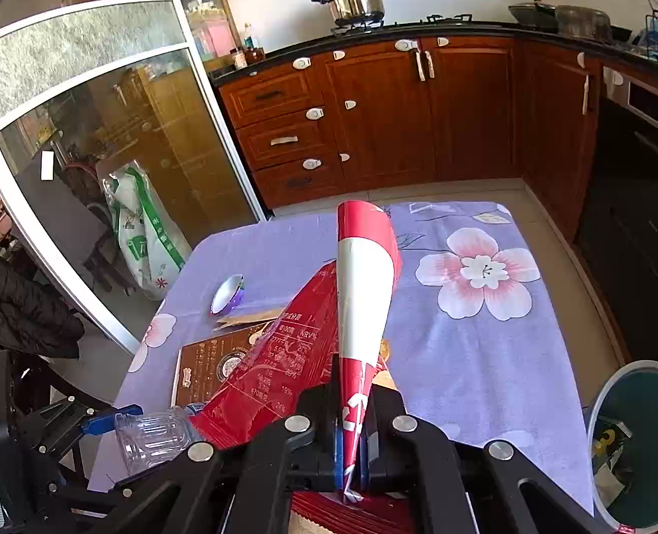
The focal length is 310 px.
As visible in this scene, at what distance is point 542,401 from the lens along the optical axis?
0.728 feet

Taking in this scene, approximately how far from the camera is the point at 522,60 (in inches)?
32.13

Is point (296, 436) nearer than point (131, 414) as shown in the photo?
Yes

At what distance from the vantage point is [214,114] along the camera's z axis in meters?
1.127

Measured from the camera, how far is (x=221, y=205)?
1.195m

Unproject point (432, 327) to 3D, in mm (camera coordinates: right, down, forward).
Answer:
(114, 66, 324)

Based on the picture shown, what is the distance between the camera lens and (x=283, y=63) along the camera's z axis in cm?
100.8

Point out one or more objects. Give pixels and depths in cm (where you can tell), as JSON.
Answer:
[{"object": "red snack wrapper", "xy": [363, 274], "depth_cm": 10.0}, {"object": "teal bin", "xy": [650, 445]}]

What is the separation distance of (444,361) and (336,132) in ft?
3.694

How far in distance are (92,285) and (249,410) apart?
52.69 inches

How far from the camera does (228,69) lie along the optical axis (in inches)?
45.95

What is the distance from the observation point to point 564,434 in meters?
0.190

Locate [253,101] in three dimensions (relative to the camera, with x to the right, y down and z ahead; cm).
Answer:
(-32.2, -68.9, 113.2)

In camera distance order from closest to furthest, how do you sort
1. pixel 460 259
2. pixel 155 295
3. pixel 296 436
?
1. pixel 296 436
2. pixel 460 259
3. pixel 155 295

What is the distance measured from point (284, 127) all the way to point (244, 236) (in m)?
0.830

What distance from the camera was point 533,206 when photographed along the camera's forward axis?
1.110 metres

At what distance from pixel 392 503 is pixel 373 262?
7.9 centimetres

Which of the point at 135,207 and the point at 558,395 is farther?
the point at 135,207
